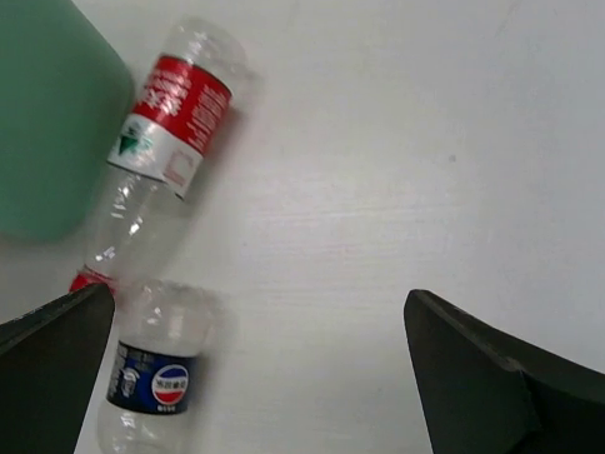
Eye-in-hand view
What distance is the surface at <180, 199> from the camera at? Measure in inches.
15.5

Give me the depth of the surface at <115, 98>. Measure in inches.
16.2

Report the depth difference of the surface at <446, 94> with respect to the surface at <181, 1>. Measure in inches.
-2.8

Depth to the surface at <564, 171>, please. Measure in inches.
13.5

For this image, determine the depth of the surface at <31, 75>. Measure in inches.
12.6

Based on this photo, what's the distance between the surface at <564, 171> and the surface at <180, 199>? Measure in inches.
11.1

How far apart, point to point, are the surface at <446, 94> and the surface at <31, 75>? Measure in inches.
11.5

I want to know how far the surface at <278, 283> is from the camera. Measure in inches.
14.4

